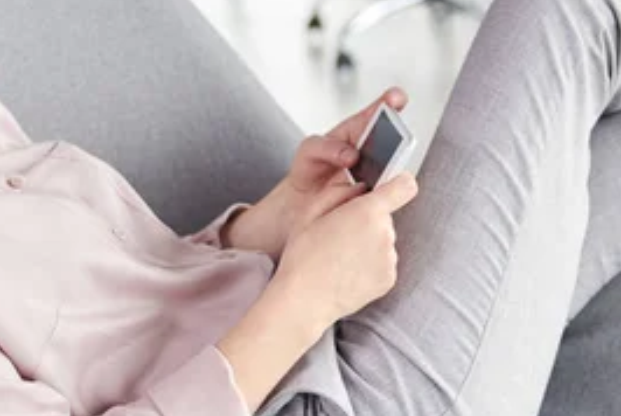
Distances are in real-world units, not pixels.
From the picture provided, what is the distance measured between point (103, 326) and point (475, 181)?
342mm

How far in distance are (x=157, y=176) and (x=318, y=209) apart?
0.33 meters

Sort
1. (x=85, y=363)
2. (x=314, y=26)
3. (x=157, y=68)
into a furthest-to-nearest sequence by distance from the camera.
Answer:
(x=314, y=26) > (x=157, y=68) > (x=85, y=363)

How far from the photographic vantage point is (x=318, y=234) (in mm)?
1462

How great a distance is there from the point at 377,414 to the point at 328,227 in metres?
0.16

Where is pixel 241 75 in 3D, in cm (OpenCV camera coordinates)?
(-8, -14, 194)

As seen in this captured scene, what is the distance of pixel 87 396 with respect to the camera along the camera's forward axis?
1.45 m

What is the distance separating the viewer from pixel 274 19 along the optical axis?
14.9ft

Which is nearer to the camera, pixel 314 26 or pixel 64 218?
pixel 64 218

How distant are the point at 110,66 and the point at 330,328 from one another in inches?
20.6

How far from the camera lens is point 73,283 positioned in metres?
1.47

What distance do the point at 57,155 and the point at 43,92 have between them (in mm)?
261

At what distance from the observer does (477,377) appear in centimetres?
147

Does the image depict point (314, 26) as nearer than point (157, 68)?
No

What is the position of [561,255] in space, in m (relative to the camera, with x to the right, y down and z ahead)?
(0.22, 0.04, 1.55)

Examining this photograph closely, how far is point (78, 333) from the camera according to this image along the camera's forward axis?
145cm

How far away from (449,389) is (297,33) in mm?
2999

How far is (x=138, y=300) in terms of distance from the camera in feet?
4.98

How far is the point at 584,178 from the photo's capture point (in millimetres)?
1599

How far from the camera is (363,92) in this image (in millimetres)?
3954

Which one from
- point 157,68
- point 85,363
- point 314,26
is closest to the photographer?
point 85,363

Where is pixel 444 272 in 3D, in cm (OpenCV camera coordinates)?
(11, 5, 149)
